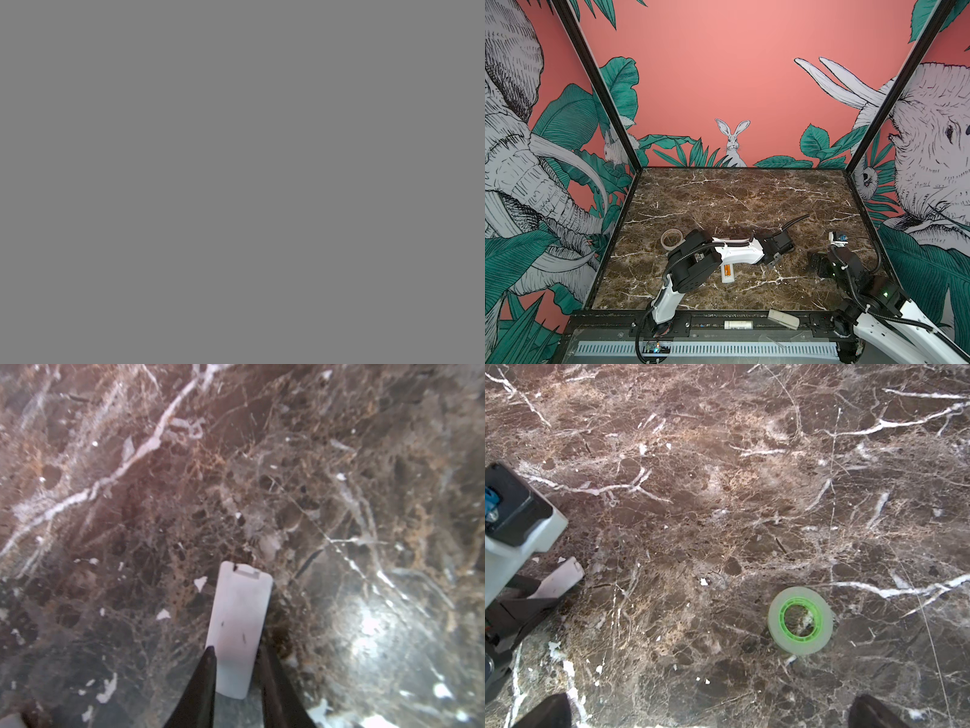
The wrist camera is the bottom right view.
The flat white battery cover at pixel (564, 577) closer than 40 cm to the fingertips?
yes

